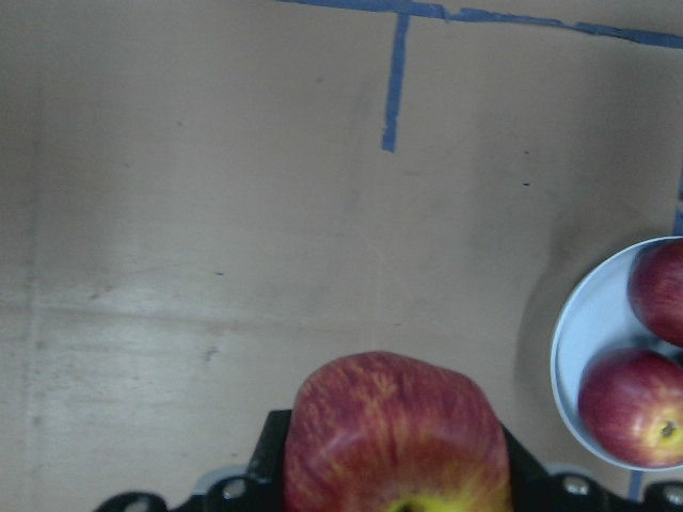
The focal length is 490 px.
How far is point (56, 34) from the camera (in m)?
0.335
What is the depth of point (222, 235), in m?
0.358
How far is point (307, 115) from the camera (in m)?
0.354
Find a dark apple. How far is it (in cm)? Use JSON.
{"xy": [395, 432], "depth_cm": 11.4}
